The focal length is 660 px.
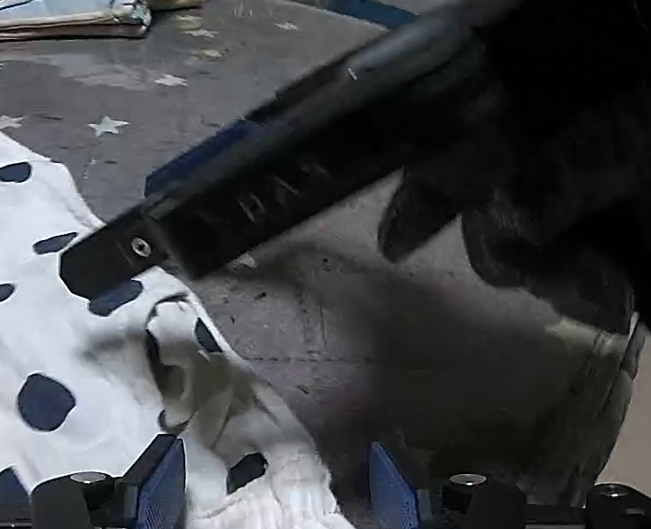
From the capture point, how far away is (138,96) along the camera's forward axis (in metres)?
0.410

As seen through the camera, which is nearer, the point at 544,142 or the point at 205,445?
the point at 544,142

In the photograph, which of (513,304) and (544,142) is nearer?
(544,142)

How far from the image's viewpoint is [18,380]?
198mm

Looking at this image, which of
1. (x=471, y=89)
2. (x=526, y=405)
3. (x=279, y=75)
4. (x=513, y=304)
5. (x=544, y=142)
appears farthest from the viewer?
(x=279, y=75)

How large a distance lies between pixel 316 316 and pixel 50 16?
15.84 inches

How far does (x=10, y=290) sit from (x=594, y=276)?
0.208 meters

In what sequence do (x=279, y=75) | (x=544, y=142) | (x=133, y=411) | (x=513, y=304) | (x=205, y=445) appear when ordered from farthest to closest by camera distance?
1. (x=279, y=75)
2. (x=513, y=304)
3. (x=133, y=411)
4. (x=205, y=445)
5. (x=544, y=142)

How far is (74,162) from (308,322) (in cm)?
16.9

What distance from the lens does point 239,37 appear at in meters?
0.537

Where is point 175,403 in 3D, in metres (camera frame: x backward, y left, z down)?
(-0.197, 0.046, 0.043)

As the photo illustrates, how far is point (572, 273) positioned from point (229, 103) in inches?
11.52

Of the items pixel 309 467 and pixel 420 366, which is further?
pixel 420 366

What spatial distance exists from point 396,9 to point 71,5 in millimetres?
1509

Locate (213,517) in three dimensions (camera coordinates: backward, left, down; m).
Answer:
(-0.154, 0.027, 0.063)

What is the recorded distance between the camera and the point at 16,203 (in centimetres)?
28.7

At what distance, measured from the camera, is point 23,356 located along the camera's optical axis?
20.7 cm

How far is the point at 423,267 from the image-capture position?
287 mm

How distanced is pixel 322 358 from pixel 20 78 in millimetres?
334

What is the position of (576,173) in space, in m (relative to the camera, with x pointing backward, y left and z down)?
(-0.155, -0.063, -0.023)

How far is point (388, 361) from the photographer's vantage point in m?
0.237

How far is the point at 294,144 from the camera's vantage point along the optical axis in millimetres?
134

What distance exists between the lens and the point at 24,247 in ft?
0.857
